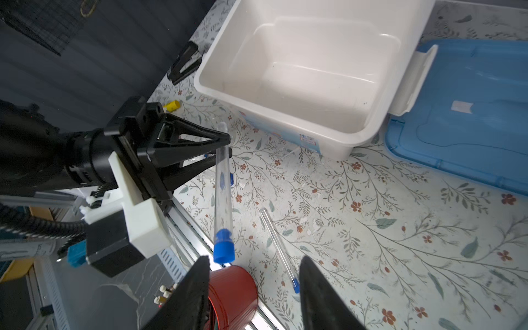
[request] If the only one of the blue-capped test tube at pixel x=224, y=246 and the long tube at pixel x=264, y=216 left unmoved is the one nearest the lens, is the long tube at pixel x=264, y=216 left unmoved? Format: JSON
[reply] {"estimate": "no"}
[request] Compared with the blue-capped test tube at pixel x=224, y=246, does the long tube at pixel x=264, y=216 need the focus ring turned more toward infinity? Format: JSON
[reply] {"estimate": "yes"}
